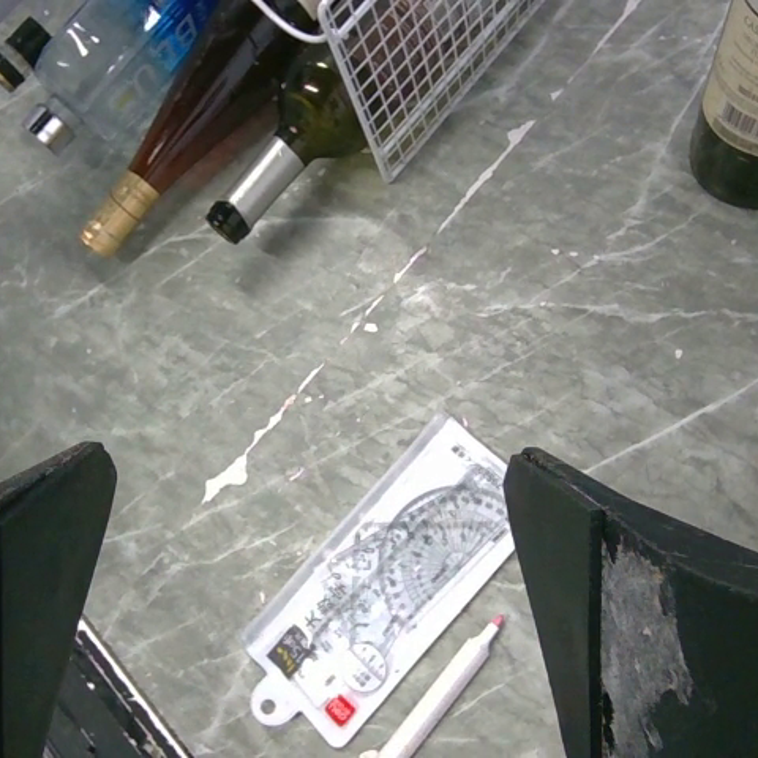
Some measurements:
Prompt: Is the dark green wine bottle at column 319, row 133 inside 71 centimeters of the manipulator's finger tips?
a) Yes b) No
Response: a

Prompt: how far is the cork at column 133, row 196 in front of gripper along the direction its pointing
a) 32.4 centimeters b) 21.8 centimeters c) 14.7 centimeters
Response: a

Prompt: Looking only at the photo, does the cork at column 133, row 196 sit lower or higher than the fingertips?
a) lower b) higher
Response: b

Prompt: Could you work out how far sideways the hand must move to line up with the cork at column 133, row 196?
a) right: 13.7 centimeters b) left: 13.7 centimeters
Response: b

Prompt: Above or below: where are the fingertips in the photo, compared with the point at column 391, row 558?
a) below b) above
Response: b

